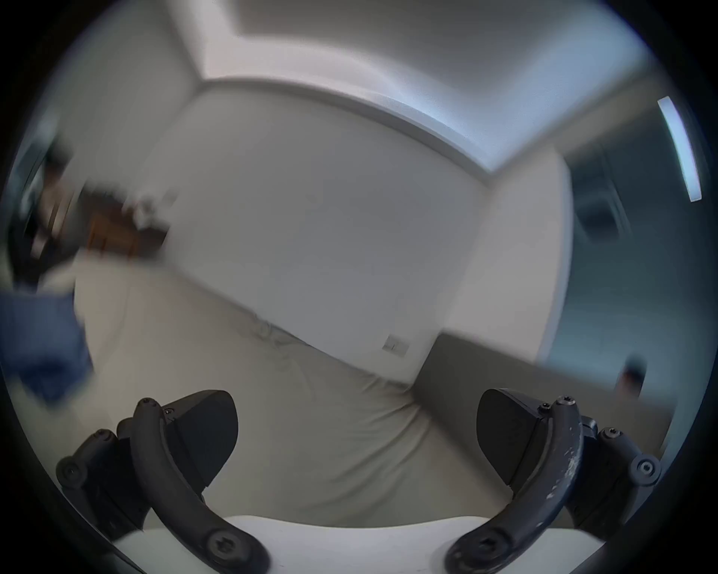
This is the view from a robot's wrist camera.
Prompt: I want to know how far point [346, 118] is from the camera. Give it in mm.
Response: 1407 mm

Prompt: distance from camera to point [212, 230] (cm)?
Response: 127.4 cm

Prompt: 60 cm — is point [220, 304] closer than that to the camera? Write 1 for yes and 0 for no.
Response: 0

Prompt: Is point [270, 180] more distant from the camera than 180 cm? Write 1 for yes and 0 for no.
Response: 0

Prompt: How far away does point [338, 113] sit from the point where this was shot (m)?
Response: 1.400 m

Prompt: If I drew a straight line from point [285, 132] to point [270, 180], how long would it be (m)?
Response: 0.472 m

